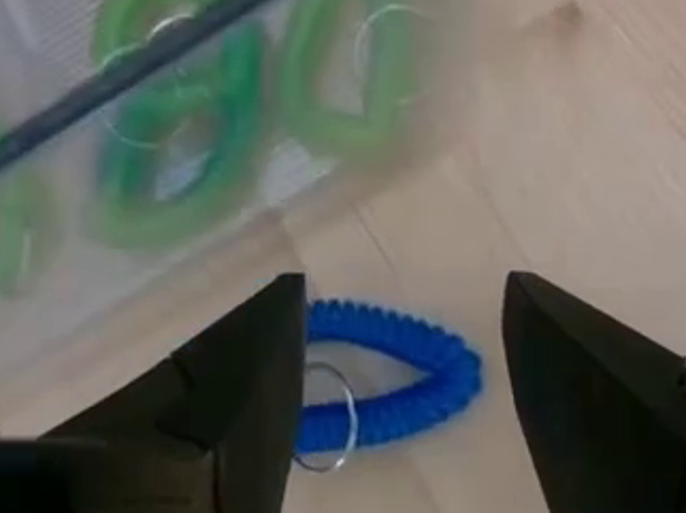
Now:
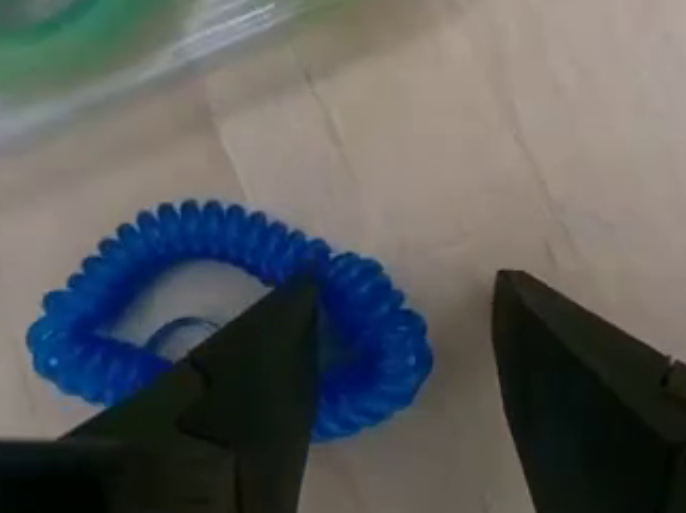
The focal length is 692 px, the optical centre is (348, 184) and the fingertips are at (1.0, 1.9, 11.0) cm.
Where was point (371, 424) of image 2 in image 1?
[430, 434]
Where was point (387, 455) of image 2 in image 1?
[451, 457]
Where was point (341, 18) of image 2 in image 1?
[366, 165]
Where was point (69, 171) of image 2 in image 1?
[199, 293]
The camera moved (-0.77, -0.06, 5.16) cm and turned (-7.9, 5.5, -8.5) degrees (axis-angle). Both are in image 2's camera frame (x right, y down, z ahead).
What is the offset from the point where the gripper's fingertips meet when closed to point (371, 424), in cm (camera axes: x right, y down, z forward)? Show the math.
Match in image 1: (430, 434)
Lens distortion: small
Without the rotation = (430, 434) rotated by (7.9, -5.5, 8.5) degrees = (332, 334)
Shift in y = 334 - 424 = -90 px
Pixels from centre = 334 - 184 = 150 px
Depth = (focal length * move down - pixels from centre * move ahead) / shift = (692 * (-0.06) - 150 * 5.16) / (-90) = (-41.52 - 774) / (-90) = -815.52 / (-90) = 9.1 cm
Right of the camera = (x - centre x) * depth / focal length = (371 - 348) * 9.1 / 692 = 0.3 cm
Down from the camera = (y - centre y) * depth / focal length = (424 - 184) * 9.1 / 692 = 3.2 cm
From the fingertips = (right, down, depth) - fingertips = (0.3, 3.2, 9.1) - (1.0, 1.9, 11.0) = (-0.7, 1.3, -1.9) cm
Between the fingers? yes
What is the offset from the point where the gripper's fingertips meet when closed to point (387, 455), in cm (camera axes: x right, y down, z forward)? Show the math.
Match in image 1: (451, 457)
Lens distortion: small
Without the rotation = (451, 457) rotated by (7.9, -5.5, 8.5) degrees = (349, 357)
Shift in y = 357 - 455 = -98 px
Pixels from centre = 357 - 184 = 173 px
Depth = (focal length * move down - pixels from centre * move ahead) / shift = (692 * (-0.06) - 173 * 5.16) / (-98) = (-41.52 - 892.68) / (-98) = -934.2 / (-98) = 9.5 cm
Right of the camera = (x - centre x) * depth / focal length = (387 - 348) * 9.5 / 692 = 0.5 cm
Down from the camera = (y - centre y) * depth / focal length = (455 - 184) * 9.5 / 692 = 3.7 cm
From the fingertips = (right, down, depth) - fingertips = (0.5, 3.7, 9.5) - (1.0, 1.9, 11.0) = (-0.5, 1.8, -1.5) cm
Between the fingers? maybe
